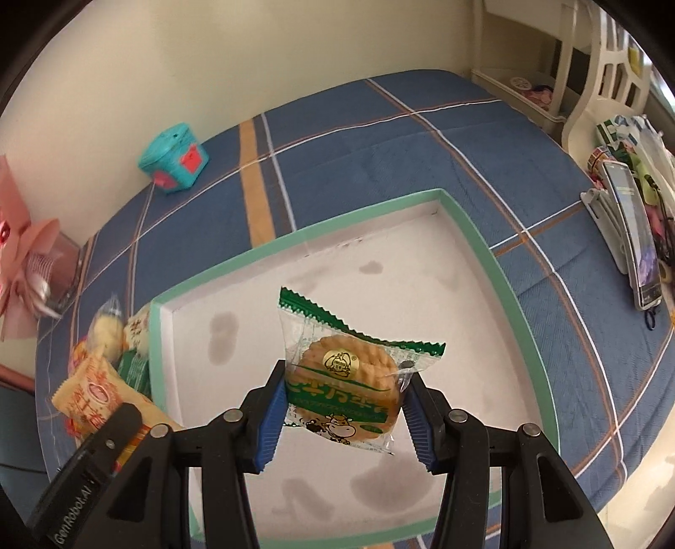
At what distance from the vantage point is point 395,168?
24.5 centimetres

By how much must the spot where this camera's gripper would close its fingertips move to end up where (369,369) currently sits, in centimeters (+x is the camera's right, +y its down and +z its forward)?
(0.9, -1.1, -3.9)

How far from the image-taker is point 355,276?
0.200 metres

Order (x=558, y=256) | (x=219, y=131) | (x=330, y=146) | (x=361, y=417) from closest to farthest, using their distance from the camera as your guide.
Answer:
(x=361, y=417)
(x=558, y=256)
(x=330, y=146)
(x=219, y=131)

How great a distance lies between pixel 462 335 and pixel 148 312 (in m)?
0.288

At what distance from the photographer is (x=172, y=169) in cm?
27.1

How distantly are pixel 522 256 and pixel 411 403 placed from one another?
0.581 ft

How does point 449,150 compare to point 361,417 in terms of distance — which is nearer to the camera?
point 361,417

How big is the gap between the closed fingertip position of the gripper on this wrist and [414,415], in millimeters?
50

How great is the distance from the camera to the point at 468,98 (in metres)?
0.312

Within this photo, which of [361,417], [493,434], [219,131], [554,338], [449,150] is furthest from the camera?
[219,131]

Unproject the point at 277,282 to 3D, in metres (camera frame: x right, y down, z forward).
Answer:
(-0.053, -0.013, 0.210)

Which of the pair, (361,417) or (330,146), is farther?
(330,146)

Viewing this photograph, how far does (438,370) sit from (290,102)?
466 millimetres

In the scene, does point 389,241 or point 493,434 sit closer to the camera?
point 493,434

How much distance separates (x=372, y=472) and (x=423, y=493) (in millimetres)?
39

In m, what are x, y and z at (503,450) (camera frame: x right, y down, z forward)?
(0.051, 0.048, 0.059)

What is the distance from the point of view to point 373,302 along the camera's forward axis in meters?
0.189

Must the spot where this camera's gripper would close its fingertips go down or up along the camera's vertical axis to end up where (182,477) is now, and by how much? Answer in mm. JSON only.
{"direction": "down", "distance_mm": 20}

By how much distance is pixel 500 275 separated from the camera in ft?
0.510

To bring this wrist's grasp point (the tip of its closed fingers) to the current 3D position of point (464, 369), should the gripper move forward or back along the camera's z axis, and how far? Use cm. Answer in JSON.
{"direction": "forward", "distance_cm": 2.8}

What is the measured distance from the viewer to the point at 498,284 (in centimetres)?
16.0

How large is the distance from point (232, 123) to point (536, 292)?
500 mm

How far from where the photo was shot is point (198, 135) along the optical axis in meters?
0.343

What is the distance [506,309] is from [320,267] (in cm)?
14.7

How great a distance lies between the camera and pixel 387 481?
0.448 feet

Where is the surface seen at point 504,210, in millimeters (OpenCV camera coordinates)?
(157, -84, 206)
